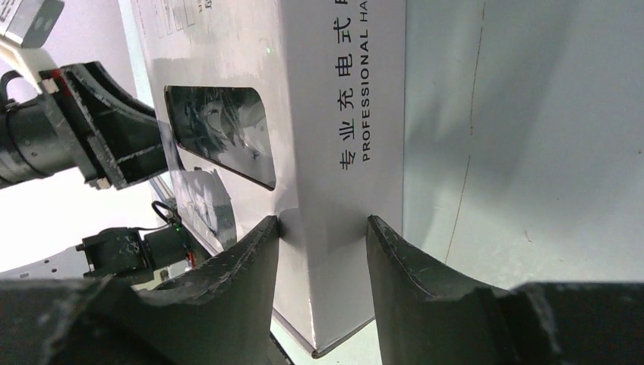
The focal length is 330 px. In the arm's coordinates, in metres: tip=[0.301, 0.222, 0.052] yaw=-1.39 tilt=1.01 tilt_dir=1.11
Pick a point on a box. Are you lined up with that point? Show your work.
Box: pixel (276, 74)
Where the gripper would land if lowered straight down: (385, 199)
Gap right in the picture ≈ 0.002 m
Gap up in the picture ≈ 0.065 m
Picture right, in the arm's axes = (cos(yaw), sin(yaw)) = (cos(-1.39), sin(-1.39)) = (0.180, -0.984)
Picture up, in the arm's axes = (-sin(yaw), cos(yaw)) = (0.984, 0.180)
Move = gap right * picture right + gap up * picture up = 0.002 * (0.180, -0.984) + 0.065 * (0.984, 0.180) = (0.064, 0.010) m
New position = tip + move = (0.301, 0.222) + (0.064, 0.010) = (0.365, 0.232) m
Length of the move = sqrt(0.064^2 + 0.010^2) = 0.065 m
Lined up (within 0.02 m)? 0.065 >= 0.02, so no
